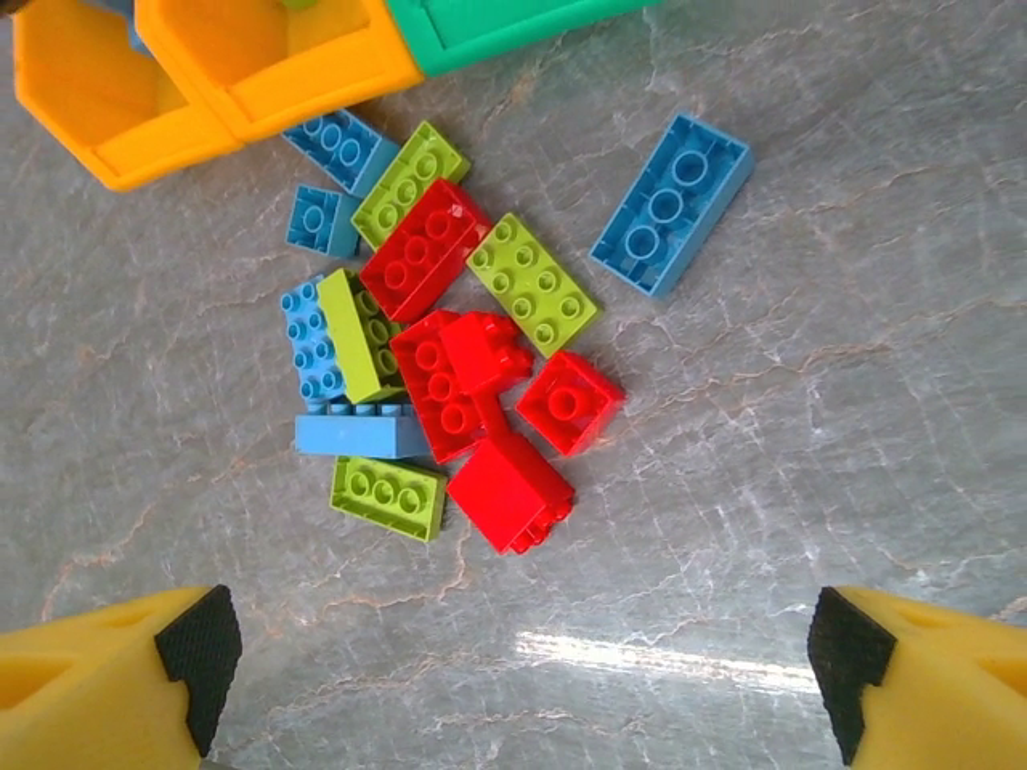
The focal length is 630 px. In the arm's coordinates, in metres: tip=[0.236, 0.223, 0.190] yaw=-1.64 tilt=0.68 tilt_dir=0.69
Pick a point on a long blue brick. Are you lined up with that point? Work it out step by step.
Long blue brick: pixel (674, 199)
Spot straight below the gripper: (739, 474)
Offset right in the image ≈ -0.021 m
Offset up in the image ≈ 0.108 m
Image right, in the arm's axes = (cos(yaw), sin(yaw)) = (cos(-1.64), sin(-1.64)) = (-0.069, -0.998)
Image up, in the arm's axes = (-sin(yaw), cos(yaw)) = (0.998, -0.069)
Move = offset right × image right + offset up × image up = -0.021 × (-0.069, -0.998) + 0.108 × (0.998, -0.069) = (0.109, 0.014) m
Target = tip + move = (0.236, 0.223) + (0.109, 0.014) = (0.345, 0.237) m
Length of the move = √(0.109² + 0.014²) = 0.110 m
Lined up (within 0.02 m)? 0.110 ≥ 0.02, so no
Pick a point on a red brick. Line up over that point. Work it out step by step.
Red brick: pixel (511, 490)
Spot straight below the gripper: (739, 474)
Offset right in the image ≈ -0.085 m
Offset up in the image ≈ -0.007 m
Image right, in the arm's axes = (cos(yaw), sin(yaw)) = (cos(-1.64), sin(-1.64)) = (-0.069, -0.998)
Image up, in the arm's axes = (-sin(yaw), cos(yaw)) = (0.998, -0.069)
Move = offset right × image right + offset up × image up = -0.085 × (-0.069, -0.998) + (-0.007) × (0.998, -0.069) = (-0.001, 0.085) m
Target = tip + move = (0.236, 0.223) + (-0.001, 0.085) = (0.235, 0.308) m
Length of the move = √((-0.001)² + 0.085²) = 0.085 m
Lined up already (within 0.02 m)? 0.085 ≥ 0.02, so no
